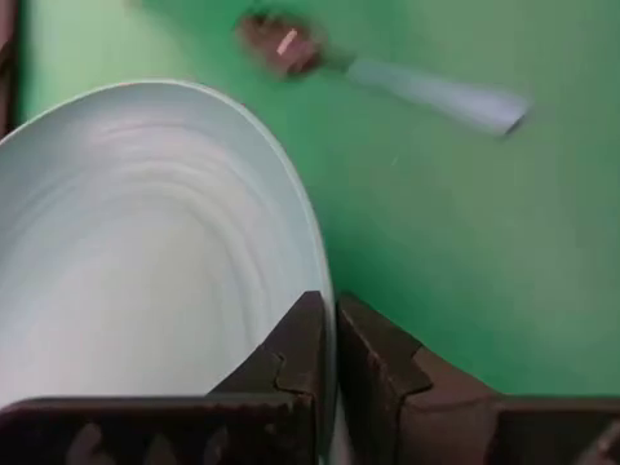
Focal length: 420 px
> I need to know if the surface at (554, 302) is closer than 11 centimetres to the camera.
No.
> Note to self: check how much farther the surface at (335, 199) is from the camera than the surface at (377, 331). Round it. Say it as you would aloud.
Twenty-one centimetres.
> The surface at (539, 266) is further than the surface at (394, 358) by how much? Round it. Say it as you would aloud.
Seventeen centimetres.
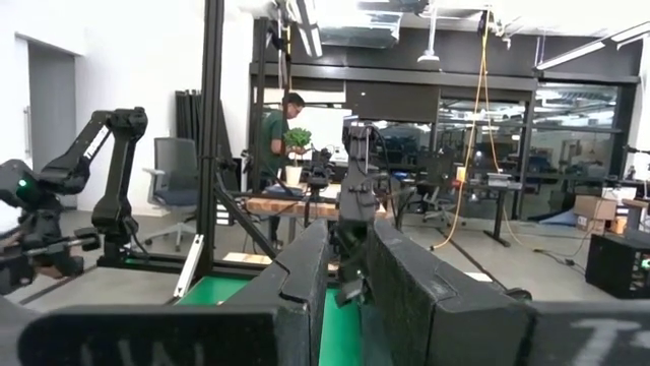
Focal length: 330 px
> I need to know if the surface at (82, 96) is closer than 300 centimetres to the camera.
No.
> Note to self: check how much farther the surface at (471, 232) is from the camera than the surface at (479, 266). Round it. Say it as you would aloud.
One hundred twenty-seven centimetres.
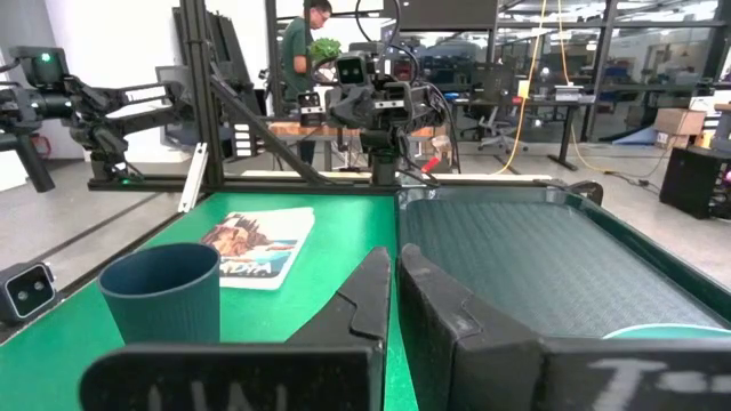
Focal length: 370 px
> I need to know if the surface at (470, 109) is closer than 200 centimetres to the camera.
No.
